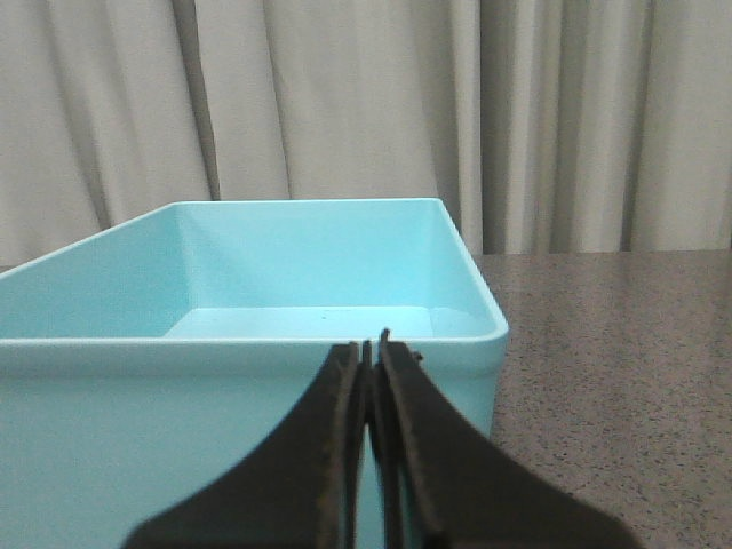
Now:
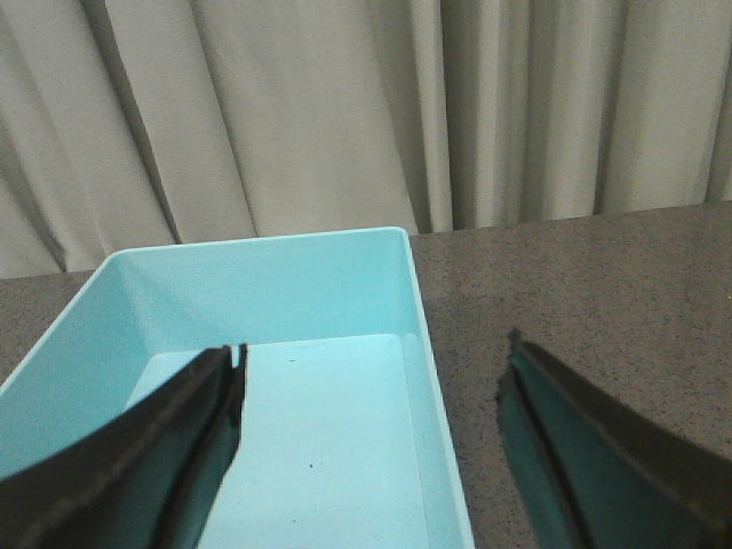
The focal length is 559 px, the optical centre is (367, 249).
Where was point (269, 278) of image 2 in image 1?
[311, 239]
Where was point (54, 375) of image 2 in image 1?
[115, 269]
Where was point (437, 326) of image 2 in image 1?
hidden
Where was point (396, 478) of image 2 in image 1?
hidden
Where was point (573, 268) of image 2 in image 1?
[601, 278]
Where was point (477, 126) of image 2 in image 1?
[510, 156]
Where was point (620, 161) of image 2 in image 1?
[646, 201]
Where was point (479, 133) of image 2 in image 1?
[512, 162]
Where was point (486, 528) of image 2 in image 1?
[510, 430]
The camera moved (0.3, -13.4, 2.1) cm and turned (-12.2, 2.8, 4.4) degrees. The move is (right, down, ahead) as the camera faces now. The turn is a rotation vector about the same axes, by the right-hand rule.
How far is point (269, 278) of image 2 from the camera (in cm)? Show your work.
In image 1: (311, 239)
Lens distortion: small
Corrected for the turn = (311, 239) rotated by (12.2, -2.8, -4.4) degrees = (276, 123)
Disparity in y = 123 - 278 = -155 px
Pixels from centre = 123 - 249 = -126 px
Depth = (focal length * move down - pixels from centre * move ahead) / disparity = (559 * (-13.4) - (-126) * 2.1) / (-155) = (-7490.6 - (-264.6)) / (-155) = -7226 / (-155) = 46.6 cm
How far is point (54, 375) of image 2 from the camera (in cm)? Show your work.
In image 1: (115, 269)
Lens distortion: small
Corrected for the turn = (115, 269) rotated by (12.2, -2.8, -4.4) degrees = (76, 169)
Disparity in y = 169 - 375 = -206 px
Pixels from centre = 169 - 249 = -80 px
Depth = (focal length * move down - pixels from centre * move ahead) / disparity = (559 * (-13.4) - (-80) * 2.1) / (-206) = (-7490.6 - (-168)) / (-206) = -7322.6 / (-206) = 35.5 cm
